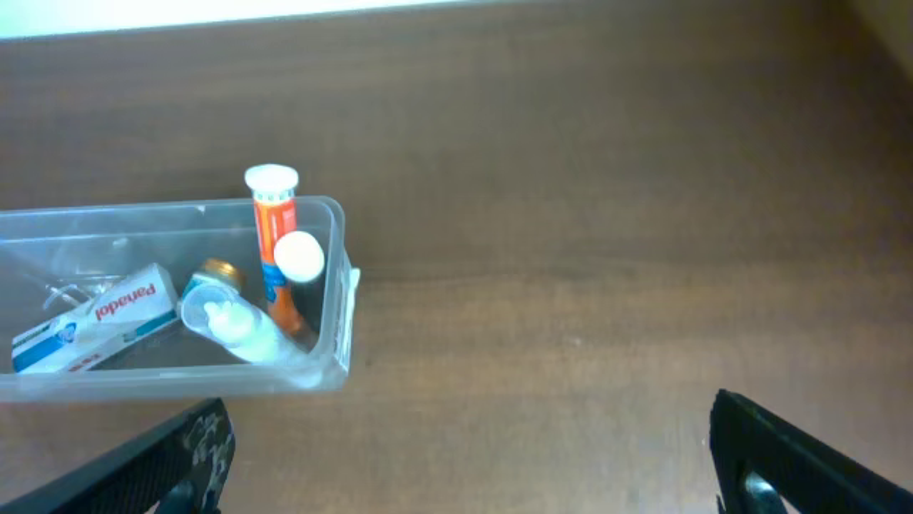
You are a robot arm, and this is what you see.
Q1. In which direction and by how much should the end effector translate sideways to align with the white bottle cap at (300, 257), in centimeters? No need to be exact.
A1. left by 10

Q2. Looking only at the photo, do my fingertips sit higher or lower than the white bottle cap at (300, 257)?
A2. lower

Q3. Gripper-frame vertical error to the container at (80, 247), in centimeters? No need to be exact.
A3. down by 8

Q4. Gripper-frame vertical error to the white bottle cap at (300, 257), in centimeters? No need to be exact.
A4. down by 6

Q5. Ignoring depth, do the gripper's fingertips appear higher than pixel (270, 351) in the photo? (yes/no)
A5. no

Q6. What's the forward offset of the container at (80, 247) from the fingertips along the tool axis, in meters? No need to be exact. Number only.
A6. 0.27

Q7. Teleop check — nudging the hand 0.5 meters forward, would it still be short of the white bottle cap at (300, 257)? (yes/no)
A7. no

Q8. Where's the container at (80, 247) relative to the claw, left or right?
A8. left

